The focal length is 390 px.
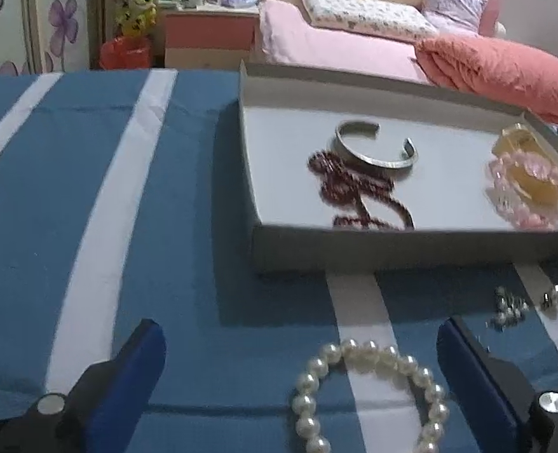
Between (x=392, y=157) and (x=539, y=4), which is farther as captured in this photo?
(x=539, y=4)

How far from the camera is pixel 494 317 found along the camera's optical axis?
0.191 m

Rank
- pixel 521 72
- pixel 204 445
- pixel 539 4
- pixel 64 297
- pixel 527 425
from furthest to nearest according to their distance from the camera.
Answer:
pixel 539 4 → pixel 521 72 → pixel 64 297 → pixel 204 445 → pixel 527 425

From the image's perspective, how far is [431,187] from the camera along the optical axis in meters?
0.272

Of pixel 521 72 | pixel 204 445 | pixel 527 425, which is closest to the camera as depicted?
pixel 527 425

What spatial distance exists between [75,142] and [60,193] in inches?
2.35

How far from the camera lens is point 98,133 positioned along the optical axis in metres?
0.271

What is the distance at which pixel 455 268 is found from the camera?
21.4cm

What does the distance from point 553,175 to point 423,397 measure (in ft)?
0.751

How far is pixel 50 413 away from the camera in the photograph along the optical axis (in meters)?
0.066

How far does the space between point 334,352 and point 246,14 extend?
1834mm

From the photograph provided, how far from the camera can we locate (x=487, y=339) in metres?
0.180

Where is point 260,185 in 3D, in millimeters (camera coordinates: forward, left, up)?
(245, 11, 26)

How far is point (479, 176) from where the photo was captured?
0.972 feet

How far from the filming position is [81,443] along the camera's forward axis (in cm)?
6.4

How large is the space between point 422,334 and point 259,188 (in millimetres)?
130

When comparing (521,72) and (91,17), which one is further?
(91,17)

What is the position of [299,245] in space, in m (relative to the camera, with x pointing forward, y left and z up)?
(0.180, -0.009, -0.009)

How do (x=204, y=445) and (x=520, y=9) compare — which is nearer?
(x=204, y=445)

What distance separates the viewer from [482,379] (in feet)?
0.262

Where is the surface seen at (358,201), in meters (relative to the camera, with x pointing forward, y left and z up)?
(0.241, -0.049, 0.016)

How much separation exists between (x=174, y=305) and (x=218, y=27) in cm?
182.1

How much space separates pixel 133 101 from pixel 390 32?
1.669 meters
